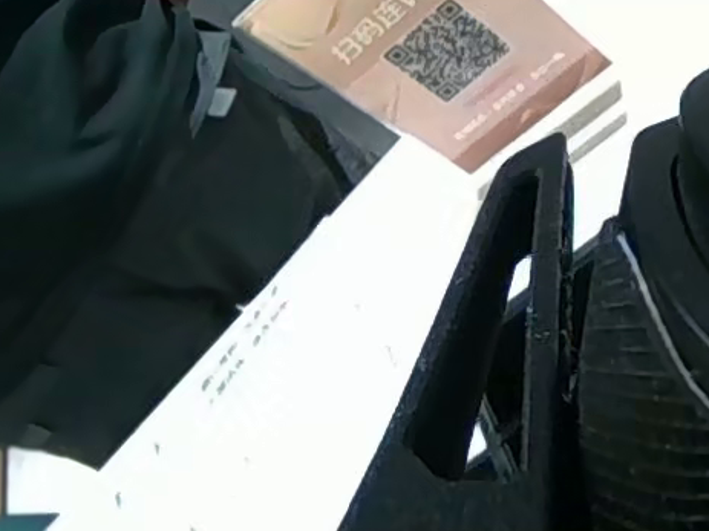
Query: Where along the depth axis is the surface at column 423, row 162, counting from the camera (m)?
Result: 0.580 meters
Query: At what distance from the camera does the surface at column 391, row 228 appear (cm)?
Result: 58.1 centimeters
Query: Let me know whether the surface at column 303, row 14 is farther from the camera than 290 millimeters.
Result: Yes
